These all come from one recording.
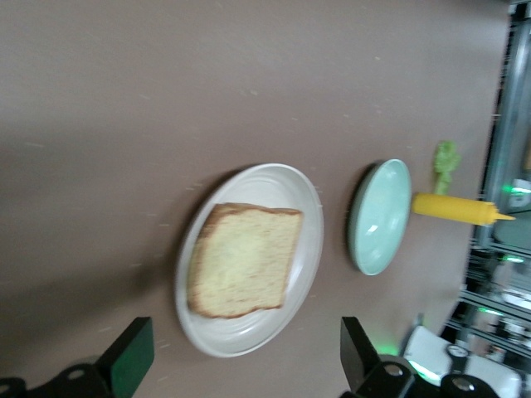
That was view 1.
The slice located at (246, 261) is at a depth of 308 mm.
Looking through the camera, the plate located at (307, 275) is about 398 mm away.
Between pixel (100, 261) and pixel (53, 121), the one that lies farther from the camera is pixel (100, 261).
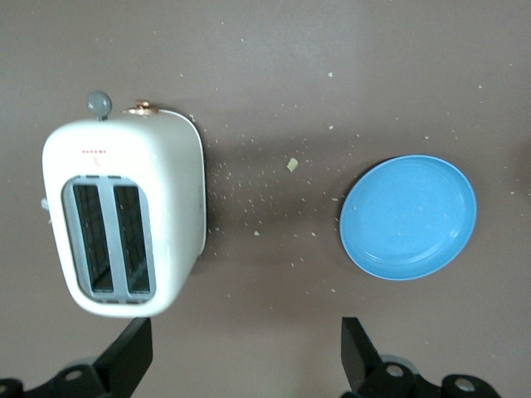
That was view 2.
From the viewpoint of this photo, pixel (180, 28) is 413 mm away.
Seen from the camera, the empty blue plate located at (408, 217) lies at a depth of 486 mm.
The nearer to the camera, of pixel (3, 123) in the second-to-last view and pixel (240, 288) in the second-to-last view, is pixel (3, 123) in the second-to-last view.
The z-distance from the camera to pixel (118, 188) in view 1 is 229 mm.
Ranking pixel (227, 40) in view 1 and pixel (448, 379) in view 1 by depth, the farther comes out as pixel (227, 40) in view 1.
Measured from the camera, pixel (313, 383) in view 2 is 603 mm away.
